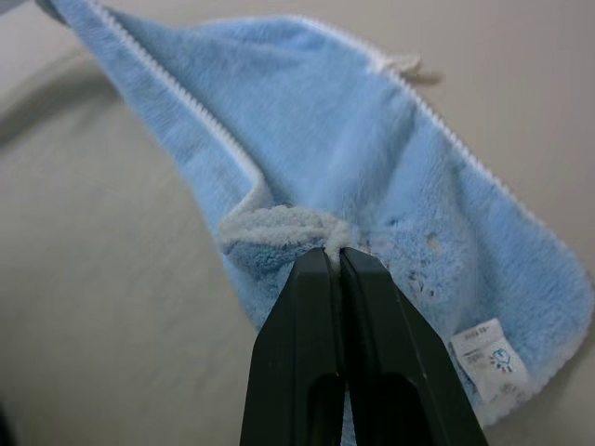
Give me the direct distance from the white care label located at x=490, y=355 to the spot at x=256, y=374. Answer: Best guess: 9 centimetres.
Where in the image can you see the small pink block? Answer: I can't tell, because I don't see any small pink block.
